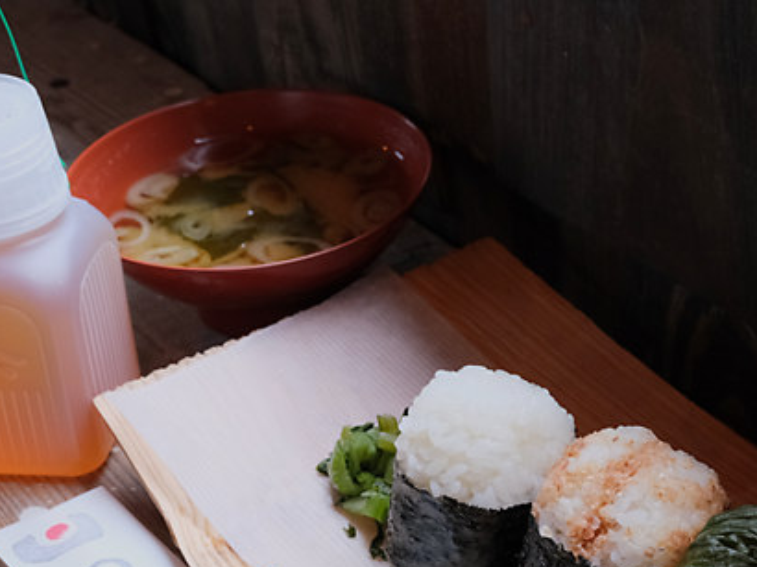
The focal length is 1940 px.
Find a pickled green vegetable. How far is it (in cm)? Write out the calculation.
Location: (364, 471)
Edge pixels: (364, 423), (372, 553)
Size in pixels = √((372 − 364)² + (553 − 423)²) = 130 px
True size ≈ 3.8 cm
Depth = focal length × true size / size in pixels = 1940 × 3.8 / 130 = 56.7 cm
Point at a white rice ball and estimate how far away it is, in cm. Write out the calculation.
Location: (626, 501)
Edge pixels: (536, 501), (726, 501)
Size in pixels = 726 − 536 = 190 px
True size ≈ 4.9 cm
Depth = focal length × true size / size in pixels = 1940 × 4.9 / 190 = 50.0 cm
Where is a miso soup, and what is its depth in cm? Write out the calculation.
Location: (257, 202)
Edge pixels: (113, 224), (397, 180)
Size in pixels = √((397 − 113)² + (224 − 180)²) = 287 px
True size ≈ 9.8 cm
Depth = focal length × true size / size in pixels = 1940 × 9.8 / 287 = 66.2 cm
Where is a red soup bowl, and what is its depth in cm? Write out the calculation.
Location: (235, 144)
Edge pixels: (72, 193), (427, 178)
Size in pixels = √((427 − 72)² + (193 − 178)²) = 355 px
True size ≈ 12.2 cm
Depth = focal length × true size / size in pixels = 1940 × 12.2 / 355 = 66.7 cm
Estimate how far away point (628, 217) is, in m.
0.598
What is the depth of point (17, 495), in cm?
58.5
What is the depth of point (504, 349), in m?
0.603
